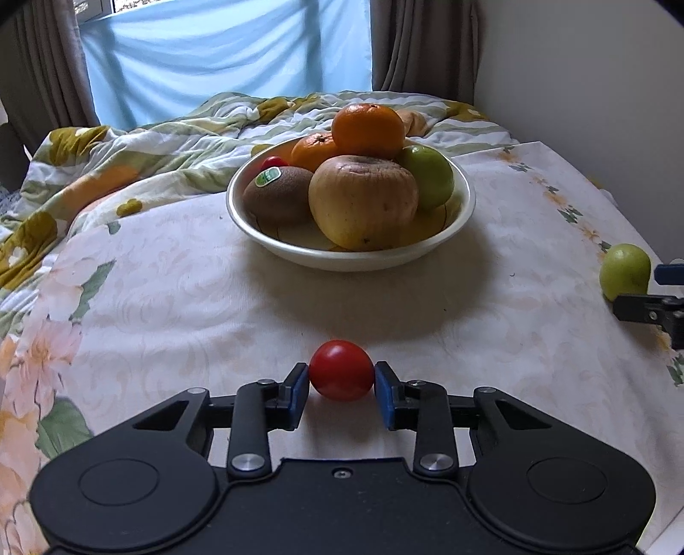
Judging by depth only, is point 275,330 nearer to the viewer than point 318,57? Answer: yes
the depth at point 273,46? Answer in a sentence. Answer: Measured from the camera, point 273,46 is 102.9cm away.
If you measured from the camera, would point 431,126 or point 492,409 be closer? Answer in a sentence. Answer: Between point 431,126 and point 492,409, the one that comes first in depth is point 492,409.
Which would the camera see as farther away: point 143,62 or point 470,320? Answer in a sentence. Answer: Between point 470,320 and point 143,62, the one that lies farther from the camera is point 143,62.
How far do you reckon point 431,126 is from point 470,320? Answer in a sentence. Answer: Point 431,126 and point 470,320 sit about 82.2cm from each other.
